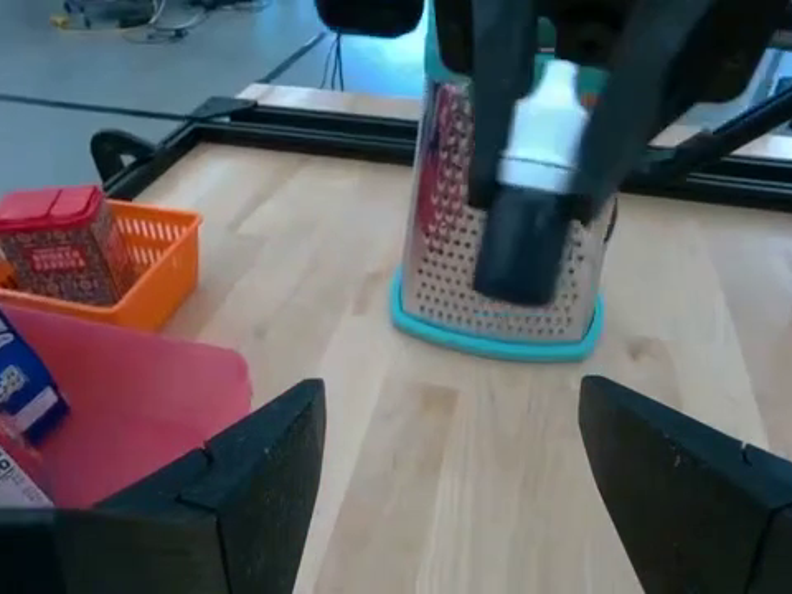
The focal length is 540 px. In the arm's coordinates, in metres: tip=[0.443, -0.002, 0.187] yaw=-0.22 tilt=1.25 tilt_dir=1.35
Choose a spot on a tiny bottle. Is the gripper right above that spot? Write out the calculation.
Tiny bottle: pixel (523, 215)
Where the gripper would land: below the image
Offset right in the image ≈ 0.013 m
Offset up in the image ≈ 0.018 m
Image right, in the arm's axes = (cos(yaw), sin(yaw)) = (cos(-0.22), sin(-0.22)) = (0.976, -0.218)
Image up, in the arm's axes = (-sin(yaw), cos(yaw)) = (0.218, 0.976)
Move = offset right * image right + offset up * image up = 0.013 * (0.976, -0.218) + 0.018 * (0.218, 0.976) = (0.017, 0.015) m
New position = tip + move = (0.443, -0.002) + (0.017, 0.015) = (0.460, 0.013) m
Length of the move = sqrt(0.017^2 + 0.015^2) = 0.023 m
Lined up (within 0.02 m)? 0.023 >= 0.02, so no
